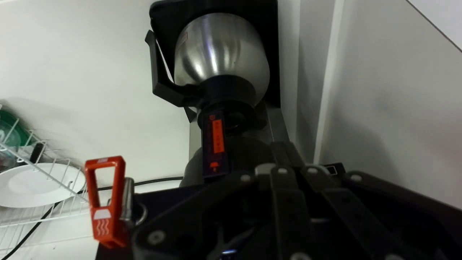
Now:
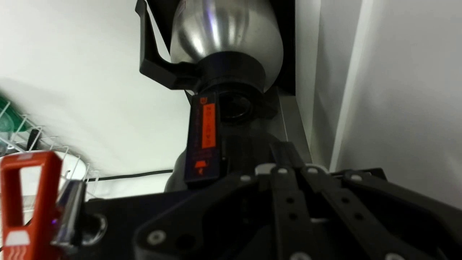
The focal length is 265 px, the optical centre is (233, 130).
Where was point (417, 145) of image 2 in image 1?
[374, 147]
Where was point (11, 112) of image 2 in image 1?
[18, 128]
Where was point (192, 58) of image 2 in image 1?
[195, 81]
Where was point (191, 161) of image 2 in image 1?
[207, 163]
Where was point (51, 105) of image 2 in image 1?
[57, 120]
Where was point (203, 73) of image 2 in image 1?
[204, 93]
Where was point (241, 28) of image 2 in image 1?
[234, 55]
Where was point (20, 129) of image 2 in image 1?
[27, 144]
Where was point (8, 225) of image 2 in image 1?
[93, 206]
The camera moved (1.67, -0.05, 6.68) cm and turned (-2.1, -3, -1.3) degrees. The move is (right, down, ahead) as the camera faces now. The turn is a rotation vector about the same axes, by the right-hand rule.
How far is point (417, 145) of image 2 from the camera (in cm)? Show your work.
Same point in image 1: (374, 147)
Lens distortion: small
With the camera's turn undone = (374, 147) rotated by (2.1, 3, 1.3) degrees = (392, 141)
Parallax in x = 392 - 417 = -25 px
Pixels from centre = 392 - 233 = 159 px
Depth = (focal length * move right - pixels from centre * move ahead) / parallax = (265 * 1.67 - 159 * 6.68) / (-25) = (442.55 - 1062.12) / (-25) = -619.57 / (-25) = 24.8 cm
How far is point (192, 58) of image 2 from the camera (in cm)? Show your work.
Same point in image 1: (195, 81)
Lens distortion: small
With the camera's turn undone = (195, 81) rotated by (2.1, 3, 1.3) degrees = (210, 71)
Parallax in x = 210 - 192 = 18 px
Pixels from centre = 210 - 233 = -23 px
Depth = (focal length * move right - pixels from centre * move ahead) / parallax = (265 * 1.67 - (-23) * 6.68) / 18 = (442.55 - (-153.64)) / 18 = 596.19 / 18 = 33.1 cm
